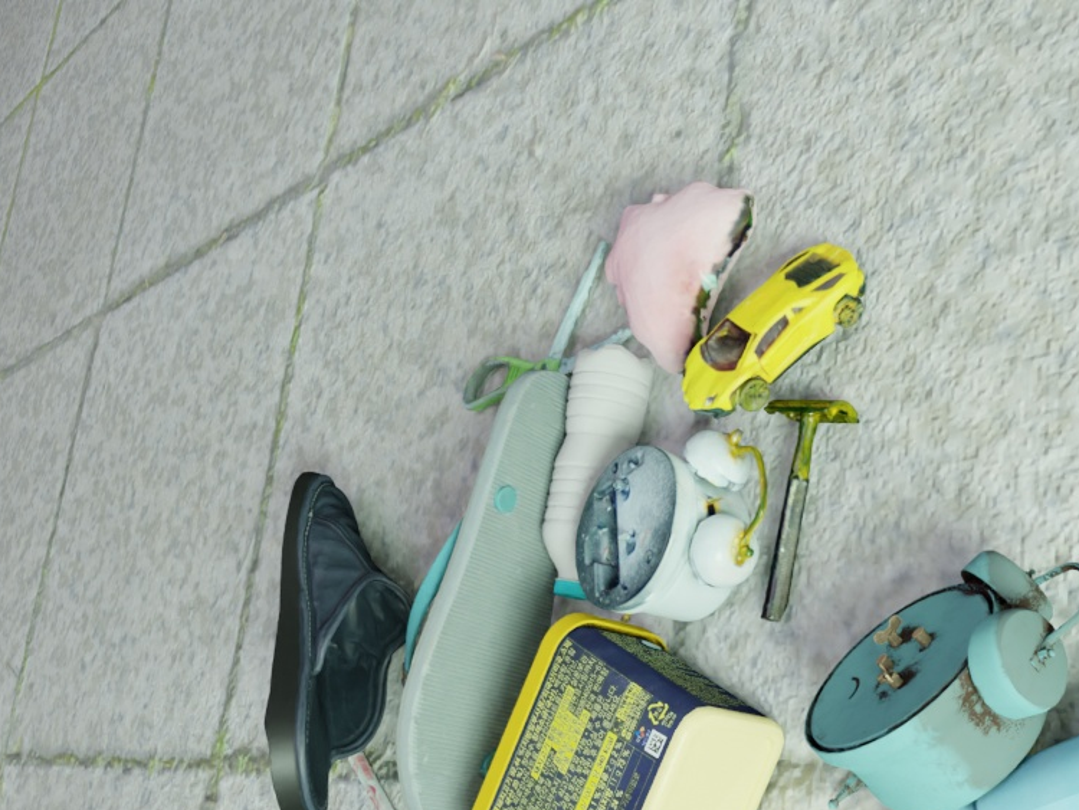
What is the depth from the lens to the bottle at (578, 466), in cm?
71.3
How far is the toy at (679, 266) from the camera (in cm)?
70.5
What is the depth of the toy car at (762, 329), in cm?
63.2
